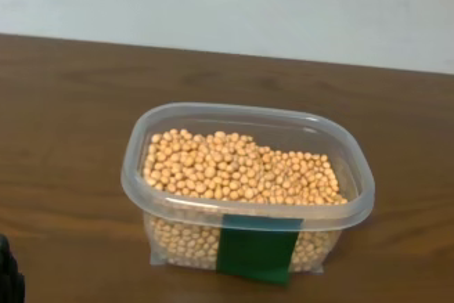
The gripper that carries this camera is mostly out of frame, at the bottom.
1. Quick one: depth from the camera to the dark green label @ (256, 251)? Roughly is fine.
27 centimeters
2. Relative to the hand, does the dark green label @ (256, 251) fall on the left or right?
right
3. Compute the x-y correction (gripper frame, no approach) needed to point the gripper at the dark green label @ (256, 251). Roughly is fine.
right by 1 centimeter, down by 11 centimeters
